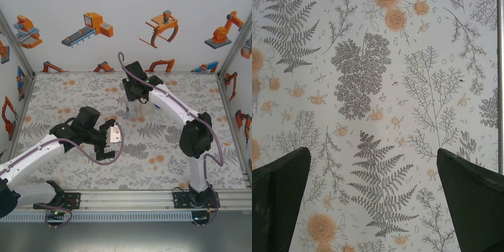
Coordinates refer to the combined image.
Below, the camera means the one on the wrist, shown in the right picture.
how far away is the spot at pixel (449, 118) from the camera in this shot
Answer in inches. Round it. 11 inches
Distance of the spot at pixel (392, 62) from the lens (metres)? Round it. 0.30 metres
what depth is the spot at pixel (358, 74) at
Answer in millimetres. 305 millimetres
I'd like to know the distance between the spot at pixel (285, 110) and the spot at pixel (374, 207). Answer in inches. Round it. 8 inches
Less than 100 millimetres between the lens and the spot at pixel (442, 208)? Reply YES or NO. NO
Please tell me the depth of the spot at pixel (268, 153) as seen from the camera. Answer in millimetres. 325 millimetres
